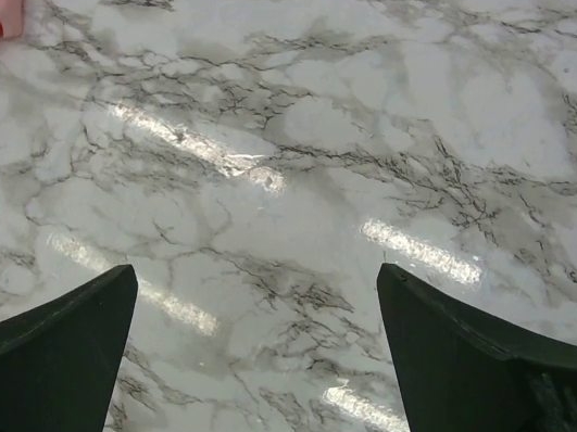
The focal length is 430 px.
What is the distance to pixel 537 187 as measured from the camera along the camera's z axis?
33.8cm

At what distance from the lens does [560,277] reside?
0.331 meters

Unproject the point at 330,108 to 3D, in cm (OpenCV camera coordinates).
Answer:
(3.5, -9.1, 36.0)

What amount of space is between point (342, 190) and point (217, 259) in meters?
0.120

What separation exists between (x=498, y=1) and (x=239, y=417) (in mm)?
402

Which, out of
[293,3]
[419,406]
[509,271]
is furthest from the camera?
[293,3]

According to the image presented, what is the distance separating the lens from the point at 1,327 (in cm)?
9.0

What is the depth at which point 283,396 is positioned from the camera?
0.345 metres

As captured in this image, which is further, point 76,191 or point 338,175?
point 76,191

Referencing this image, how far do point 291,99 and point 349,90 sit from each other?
0.049 m

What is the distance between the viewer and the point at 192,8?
0.380 m

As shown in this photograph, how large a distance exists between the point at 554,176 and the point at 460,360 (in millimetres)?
310

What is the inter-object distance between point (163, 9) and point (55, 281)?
0.266m

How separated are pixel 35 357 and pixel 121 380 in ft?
1.024

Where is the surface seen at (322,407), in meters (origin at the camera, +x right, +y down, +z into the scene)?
(0.027, 0.154, 0.341)

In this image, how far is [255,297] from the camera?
354 mm

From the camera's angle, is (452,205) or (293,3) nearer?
(452,205)

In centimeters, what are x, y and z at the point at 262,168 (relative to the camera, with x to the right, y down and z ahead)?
(-2.2, -4.0, 36.2)

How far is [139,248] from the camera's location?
368mm

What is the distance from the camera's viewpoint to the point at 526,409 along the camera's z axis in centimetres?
6.4

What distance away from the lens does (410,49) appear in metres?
0.357

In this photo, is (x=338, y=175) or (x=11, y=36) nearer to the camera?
(x=338, y=175)

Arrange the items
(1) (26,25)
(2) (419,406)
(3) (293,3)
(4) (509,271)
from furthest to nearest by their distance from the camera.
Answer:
(1) (26,25), (3) (293,3), (4) (509,271), (2) (419,406)
